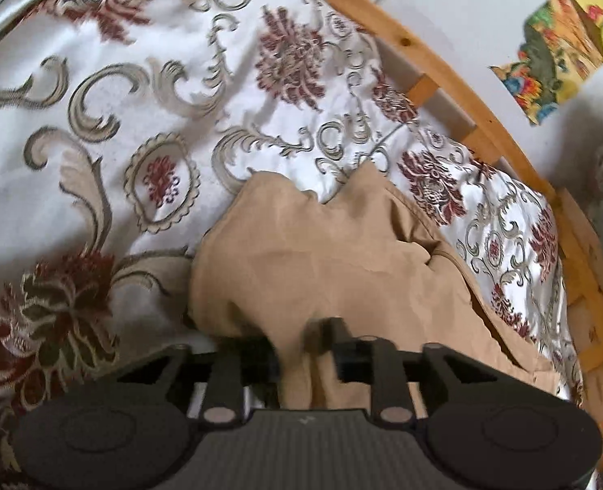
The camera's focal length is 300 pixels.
Prompt: Where in the image can you see a wooden bed rail? Answer missing if you can't see it.
Response: x=447, y=79

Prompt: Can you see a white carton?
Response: no

